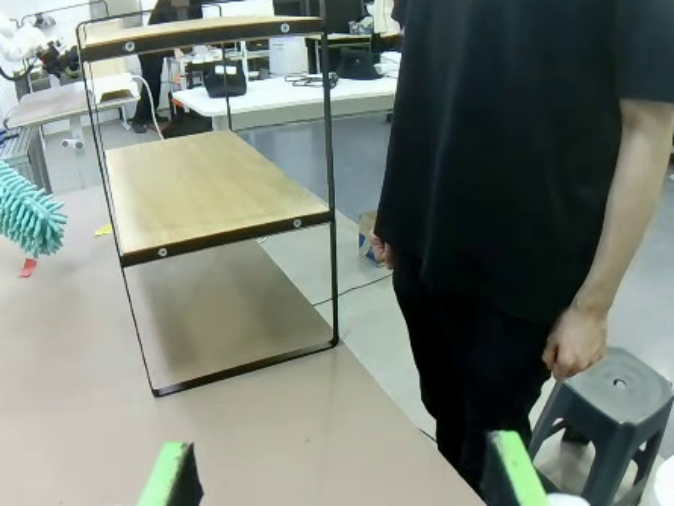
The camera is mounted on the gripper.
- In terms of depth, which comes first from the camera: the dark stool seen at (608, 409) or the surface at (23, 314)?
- The surface at (23, 314) is the nearer one.
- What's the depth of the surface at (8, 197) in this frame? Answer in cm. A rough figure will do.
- Close to 70 centimeters.
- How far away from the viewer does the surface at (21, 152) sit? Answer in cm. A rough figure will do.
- 203 centimeters.
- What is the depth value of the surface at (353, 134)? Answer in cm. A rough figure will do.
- Roughly 470 centimeters.
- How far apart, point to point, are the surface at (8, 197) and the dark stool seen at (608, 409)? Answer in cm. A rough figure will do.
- Close to 119 centimeters.
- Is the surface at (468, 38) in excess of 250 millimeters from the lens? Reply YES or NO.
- YES
